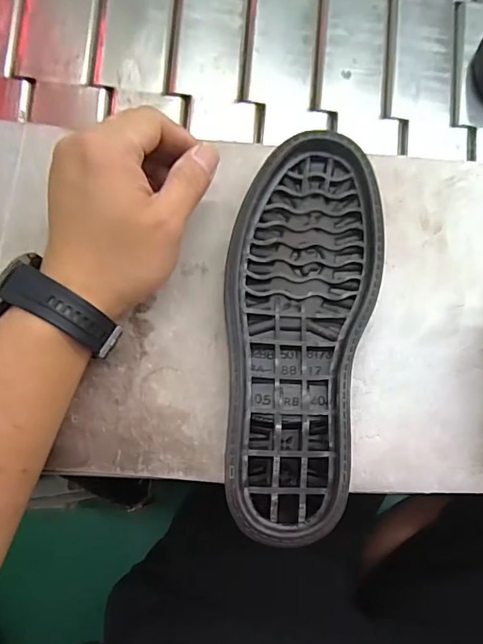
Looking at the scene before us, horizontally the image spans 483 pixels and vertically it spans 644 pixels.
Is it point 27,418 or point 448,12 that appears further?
point 448,12

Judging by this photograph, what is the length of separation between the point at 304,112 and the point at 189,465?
32.4 cm

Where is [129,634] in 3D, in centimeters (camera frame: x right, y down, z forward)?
(-10.0, 27.7, 37.6)

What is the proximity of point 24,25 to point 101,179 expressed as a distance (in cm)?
27.9

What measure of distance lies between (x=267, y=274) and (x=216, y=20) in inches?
10.48

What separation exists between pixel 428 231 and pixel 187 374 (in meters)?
0.207

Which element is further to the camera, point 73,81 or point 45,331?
point 73,81

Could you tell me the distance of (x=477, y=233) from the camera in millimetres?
350

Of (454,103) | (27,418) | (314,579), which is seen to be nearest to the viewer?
(27,418)

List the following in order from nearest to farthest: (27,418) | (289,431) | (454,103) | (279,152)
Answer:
(27,418), (289,431), (279,152), (454,103)

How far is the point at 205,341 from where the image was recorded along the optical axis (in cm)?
33.8

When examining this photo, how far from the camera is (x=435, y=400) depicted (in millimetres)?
319

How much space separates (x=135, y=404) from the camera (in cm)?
32.5

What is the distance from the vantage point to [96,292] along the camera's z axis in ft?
0.957

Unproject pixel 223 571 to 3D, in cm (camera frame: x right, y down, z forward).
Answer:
(-1.7, 22.6, 38.7)

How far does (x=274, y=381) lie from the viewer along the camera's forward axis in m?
0.307

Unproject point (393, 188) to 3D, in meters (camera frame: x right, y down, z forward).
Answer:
(0.116, -0.096, 0.365)

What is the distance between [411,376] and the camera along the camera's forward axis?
1.065 ft

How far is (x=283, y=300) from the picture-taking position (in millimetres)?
335

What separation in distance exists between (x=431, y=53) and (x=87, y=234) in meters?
0.368

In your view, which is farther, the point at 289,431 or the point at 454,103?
the point at 454,103

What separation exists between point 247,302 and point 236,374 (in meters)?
0.063

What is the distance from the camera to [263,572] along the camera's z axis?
1.261 feet
